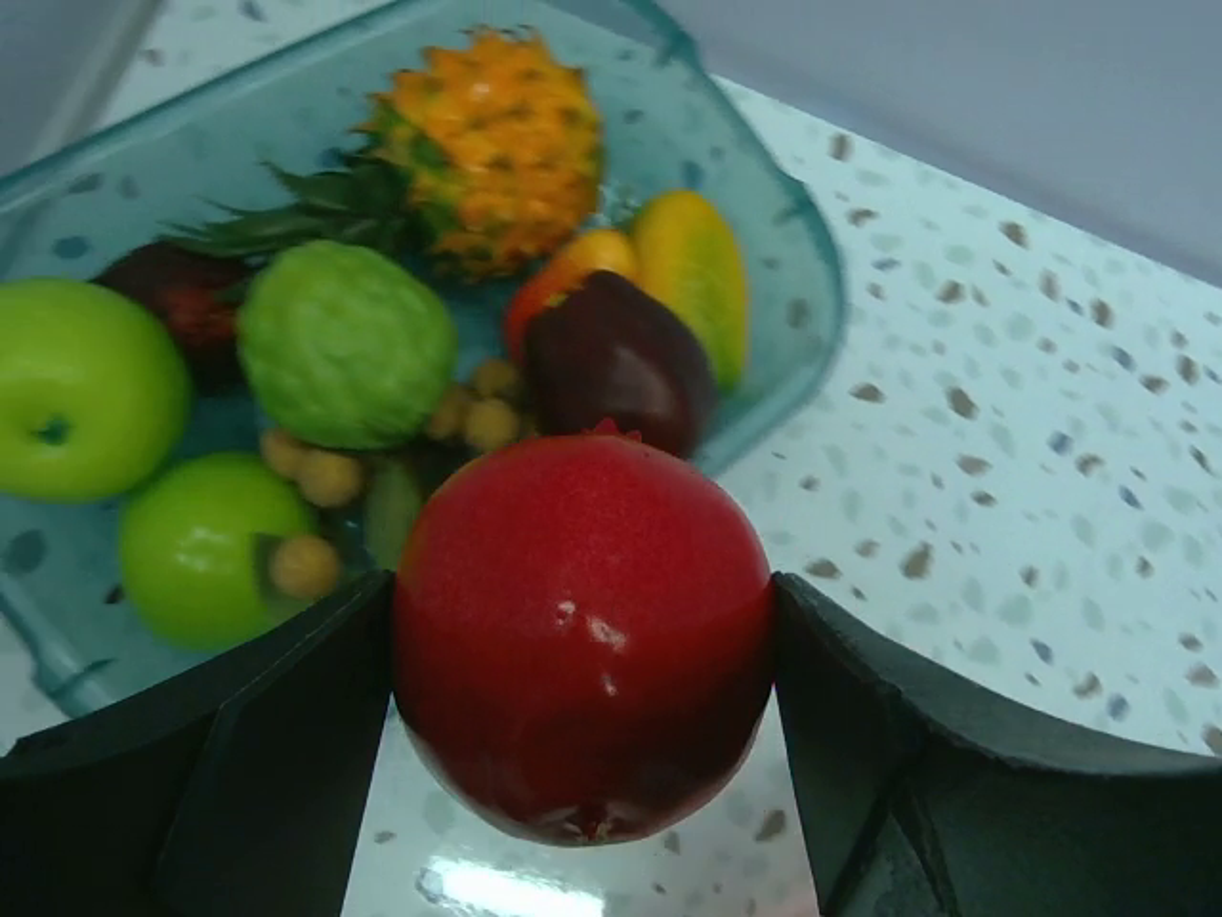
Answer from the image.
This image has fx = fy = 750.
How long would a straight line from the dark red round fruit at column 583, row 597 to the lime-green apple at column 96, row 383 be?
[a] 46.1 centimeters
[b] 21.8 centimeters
b
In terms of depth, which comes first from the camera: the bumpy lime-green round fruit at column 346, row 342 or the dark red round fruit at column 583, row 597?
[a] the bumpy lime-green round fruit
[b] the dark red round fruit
b
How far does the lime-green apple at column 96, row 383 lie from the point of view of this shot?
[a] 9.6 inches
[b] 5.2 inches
a
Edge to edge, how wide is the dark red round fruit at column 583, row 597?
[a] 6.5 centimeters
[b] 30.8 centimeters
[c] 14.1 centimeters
a
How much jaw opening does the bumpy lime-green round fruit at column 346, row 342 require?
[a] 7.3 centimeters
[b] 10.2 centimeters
a
